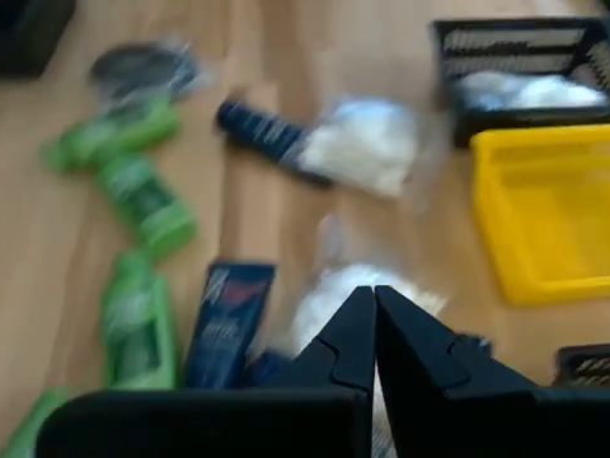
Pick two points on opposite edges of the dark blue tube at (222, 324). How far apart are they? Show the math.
Actual span ≈ 3.4 cm
Edges: (198, 318), (254, 332)
Span in the image = √((254 - 198)² + (332 - 318)²) = 58 px
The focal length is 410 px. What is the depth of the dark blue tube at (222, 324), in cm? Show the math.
Depth = focal length · actual span / span in the image = 410 · 3.4 / 58 = 24.0 cm
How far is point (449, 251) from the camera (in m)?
0.286
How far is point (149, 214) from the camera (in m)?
0.269
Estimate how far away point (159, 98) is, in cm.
33.1
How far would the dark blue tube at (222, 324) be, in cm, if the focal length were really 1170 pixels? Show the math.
Depth = focal length · actual span / span in the image = 1170 · 3.4 / 58 = 68.6 cm
